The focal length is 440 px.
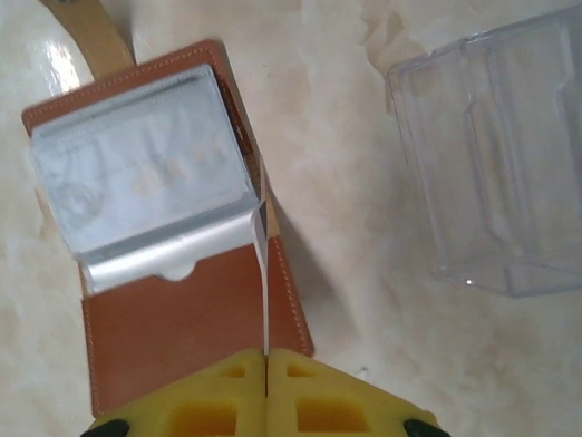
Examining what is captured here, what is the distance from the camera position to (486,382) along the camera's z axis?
0.23 m

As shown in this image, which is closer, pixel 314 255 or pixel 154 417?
pixel 154 417

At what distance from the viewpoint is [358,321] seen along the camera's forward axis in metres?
0.23

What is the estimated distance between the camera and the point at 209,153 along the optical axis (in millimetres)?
202

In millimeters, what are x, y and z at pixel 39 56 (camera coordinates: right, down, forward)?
(-125, -80, 207)

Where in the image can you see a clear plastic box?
(516, 152)

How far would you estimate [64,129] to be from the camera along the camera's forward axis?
0.20m

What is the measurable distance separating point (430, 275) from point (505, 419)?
0.290 ft

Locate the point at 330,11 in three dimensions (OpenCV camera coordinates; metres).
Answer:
(0.018, -0.097, 0.203)

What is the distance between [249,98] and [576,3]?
15.6cm

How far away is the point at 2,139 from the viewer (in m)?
0.21

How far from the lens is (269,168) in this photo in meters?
0.22

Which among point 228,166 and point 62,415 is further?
point 62,415

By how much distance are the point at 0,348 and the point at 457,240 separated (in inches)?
9.83

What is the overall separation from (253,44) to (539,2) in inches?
5.20

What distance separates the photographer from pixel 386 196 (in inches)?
8.58

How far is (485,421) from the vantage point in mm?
238

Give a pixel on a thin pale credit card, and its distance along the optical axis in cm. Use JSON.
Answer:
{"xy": [265, 291], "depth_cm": 19.4}
